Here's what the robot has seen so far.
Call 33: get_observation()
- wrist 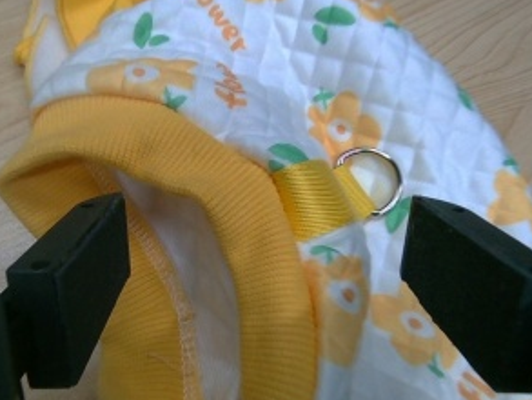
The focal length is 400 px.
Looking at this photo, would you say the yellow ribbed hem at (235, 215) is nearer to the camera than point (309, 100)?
yes
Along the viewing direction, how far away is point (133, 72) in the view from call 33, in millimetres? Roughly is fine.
107 mm
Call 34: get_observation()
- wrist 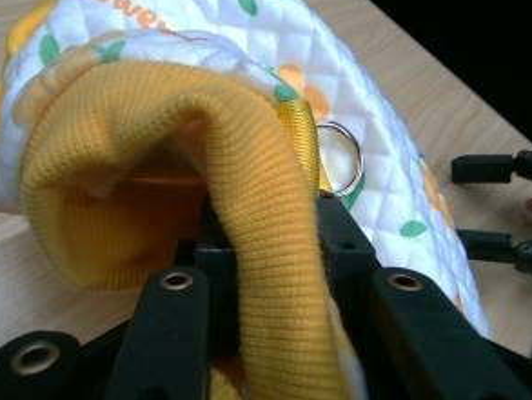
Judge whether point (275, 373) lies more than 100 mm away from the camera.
no
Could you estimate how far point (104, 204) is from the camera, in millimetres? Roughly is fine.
98 mm
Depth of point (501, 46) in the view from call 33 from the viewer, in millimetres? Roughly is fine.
205 mm
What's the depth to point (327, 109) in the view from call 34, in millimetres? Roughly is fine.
120 mm
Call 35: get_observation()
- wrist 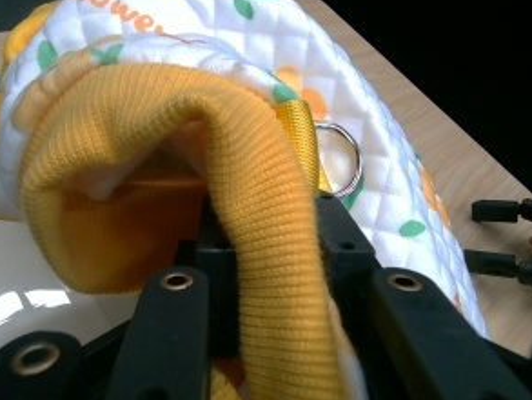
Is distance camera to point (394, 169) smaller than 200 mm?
yes
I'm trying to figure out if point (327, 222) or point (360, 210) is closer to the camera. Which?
point (327, 222)
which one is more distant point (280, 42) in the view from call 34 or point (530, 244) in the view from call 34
point (530, 244) in the view from call 34
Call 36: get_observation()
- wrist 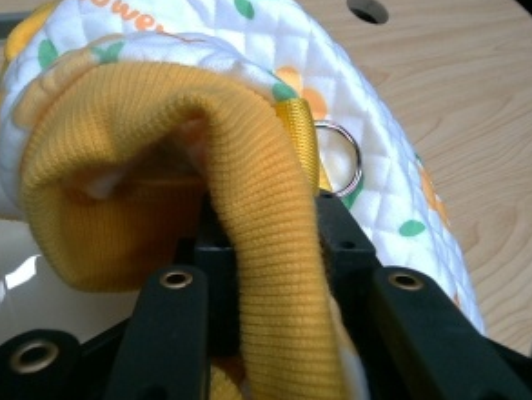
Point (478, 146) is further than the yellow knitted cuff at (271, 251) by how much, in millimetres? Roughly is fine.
302 mm
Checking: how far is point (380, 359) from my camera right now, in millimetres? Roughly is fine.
72 mm
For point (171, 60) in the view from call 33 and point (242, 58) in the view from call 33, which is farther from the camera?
point (242, 58) in the view from call 33
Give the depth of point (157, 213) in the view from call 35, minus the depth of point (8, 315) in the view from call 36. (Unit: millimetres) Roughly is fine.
-74 mm
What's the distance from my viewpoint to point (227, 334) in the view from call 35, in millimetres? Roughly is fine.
79 mm
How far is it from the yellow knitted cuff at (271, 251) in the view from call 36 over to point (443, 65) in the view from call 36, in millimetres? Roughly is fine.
421 mm
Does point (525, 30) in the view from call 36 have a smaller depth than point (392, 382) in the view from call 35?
no
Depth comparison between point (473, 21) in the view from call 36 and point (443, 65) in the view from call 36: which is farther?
point (473, 21) in the view from call 36
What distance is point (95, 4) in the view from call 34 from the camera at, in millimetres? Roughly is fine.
101 mm
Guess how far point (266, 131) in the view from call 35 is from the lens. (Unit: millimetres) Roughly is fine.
74 mm
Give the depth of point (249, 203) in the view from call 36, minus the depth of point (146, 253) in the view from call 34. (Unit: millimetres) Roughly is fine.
-40 mm
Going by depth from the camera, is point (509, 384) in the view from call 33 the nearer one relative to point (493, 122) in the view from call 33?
yes
